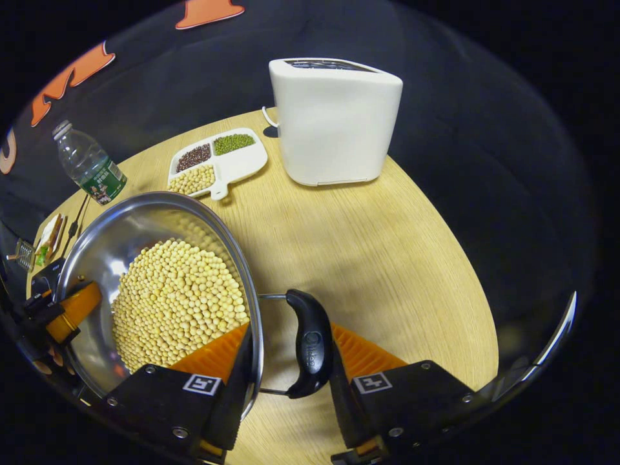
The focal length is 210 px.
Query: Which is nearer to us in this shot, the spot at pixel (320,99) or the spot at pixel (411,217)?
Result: The spot at pixel (320,99).
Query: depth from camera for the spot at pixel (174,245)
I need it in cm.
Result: Approximately 18.0 centimetres.
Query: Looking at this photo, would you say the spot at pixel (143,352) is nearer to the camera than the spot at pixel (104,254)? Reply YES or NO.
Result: YES.
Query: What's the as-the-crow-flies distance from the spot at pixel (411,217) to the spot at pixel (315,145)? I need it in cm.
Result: Approximately 12.5 centimetres.
